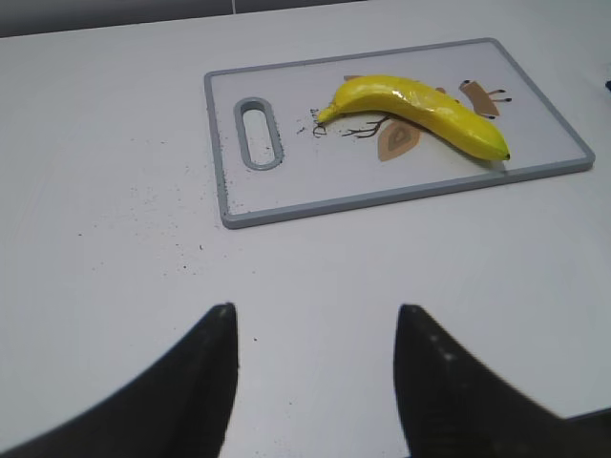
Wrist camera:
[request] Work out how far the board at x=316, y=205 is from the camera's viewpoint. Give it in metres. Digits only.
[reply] 0.43
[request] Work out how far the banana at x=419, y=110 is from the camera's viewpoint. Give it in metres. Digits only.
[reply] 0.47
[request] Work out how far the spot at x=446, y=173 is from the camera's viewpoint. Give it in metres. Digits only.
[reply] 0.45
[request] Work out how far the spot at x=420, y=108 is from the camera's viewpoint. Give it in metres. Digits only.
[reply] 0.47
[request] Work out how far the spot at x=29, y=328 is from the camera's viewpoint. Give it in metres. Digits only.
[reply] 0.37
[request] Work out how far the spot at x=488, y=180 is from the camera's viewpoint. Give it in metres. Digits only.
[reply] 0.44
